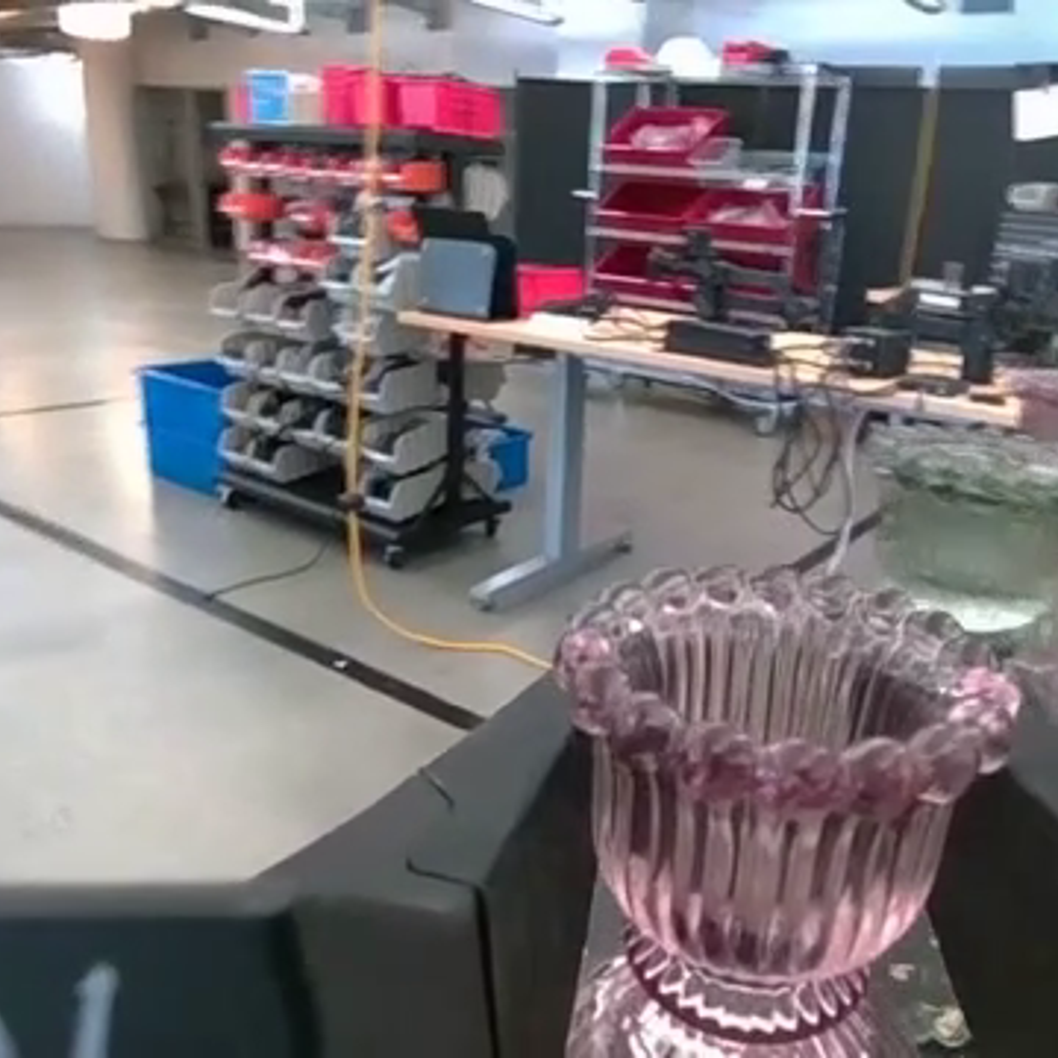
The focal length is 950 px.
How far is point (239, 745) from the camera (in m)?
1.968
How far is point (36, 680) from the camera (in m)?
2.138
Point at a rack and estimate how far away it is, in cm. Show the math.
Position in the image: (295, 307)
Edge pixels: (351, 129), (364, 531)
Span in the image = sqrt((364 - 351)^2 + (531 - 129)^2) = 402 px
True span ≈ 112.4 cm
Distance = focal length * true span / span in the image = 950 * 112.4 / 402 = 265.6 cm
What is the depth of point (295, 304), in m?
2.867
